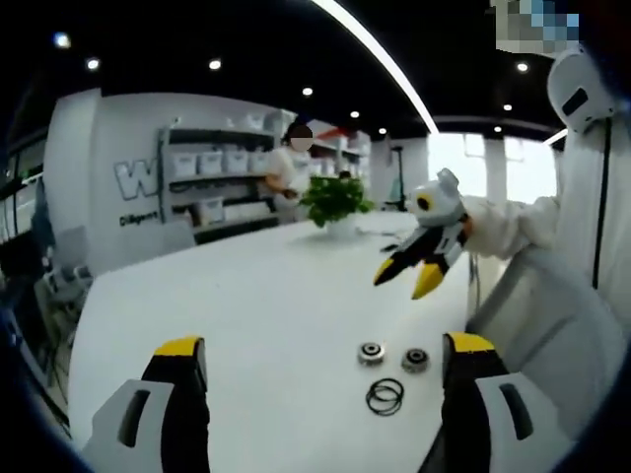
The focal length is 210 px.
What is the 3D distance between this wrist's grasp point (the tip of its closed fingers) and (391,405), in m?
0.188

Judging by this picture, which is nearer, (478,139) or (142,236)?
(142,236)

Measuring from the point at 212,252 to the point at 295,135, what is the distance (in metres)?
1.395

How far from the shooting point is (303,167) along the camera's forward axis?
184.0 centimetres

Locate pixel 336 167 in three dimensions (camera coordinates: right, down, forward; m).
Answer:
(0.304, -1.400, 3.714)

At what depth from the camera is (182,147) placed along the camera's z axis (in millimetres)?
1967

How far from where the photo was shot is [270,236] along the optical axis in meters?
1.144

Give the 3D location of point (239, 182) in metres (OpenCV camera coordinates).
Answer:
(-1.152, -0.840, 2.717)

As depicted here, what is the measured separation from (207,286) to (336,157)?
11.777 feet

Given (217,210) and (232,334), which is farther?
(217,210)

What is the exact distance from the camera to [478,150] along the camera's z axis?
3599 mm

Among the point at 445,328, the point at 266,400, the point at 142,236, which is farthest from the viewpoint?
the point at 142,236

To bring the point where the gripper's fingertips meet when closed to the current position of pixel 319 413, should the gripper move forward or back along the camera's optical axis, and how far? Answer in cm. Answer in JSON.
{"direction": "forward", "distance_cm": 7.6}

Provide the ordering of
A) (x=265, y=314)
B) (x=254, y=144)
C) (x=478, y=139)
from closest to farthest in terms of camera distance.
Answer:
(x=265, y=314), (x=254, y=144), (x=478, y=139)

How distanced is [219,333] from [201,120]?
9.556ft

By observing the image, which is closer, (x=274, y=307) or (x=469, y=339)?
(x=469, y=339)

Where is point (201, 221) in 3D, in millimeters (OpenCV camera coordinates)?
(-1345, -236, 2085)

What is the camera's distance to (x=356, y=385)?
23.4 cm

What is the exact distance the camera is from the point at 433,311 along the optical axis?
1.253 feet

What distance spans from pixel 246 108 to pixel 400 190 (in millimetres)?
2532

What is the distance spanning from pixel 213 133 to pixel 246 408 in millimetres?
2518

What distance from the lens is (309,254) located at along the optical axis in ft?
2.663

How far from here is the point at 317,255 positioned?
797mm

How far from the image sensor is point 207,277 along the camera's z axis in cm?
60.9

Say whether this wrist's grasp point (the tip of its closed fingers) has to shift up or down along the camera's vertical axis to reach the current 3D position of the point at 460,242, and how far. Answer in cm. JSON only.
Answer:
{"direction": "up", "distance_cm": 5.7}

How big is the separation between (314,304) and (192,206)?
2379 mm

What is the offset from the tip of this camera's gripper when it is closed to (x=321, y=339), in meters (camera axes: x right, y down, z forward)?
(-0.001, 0.113, 0.224)
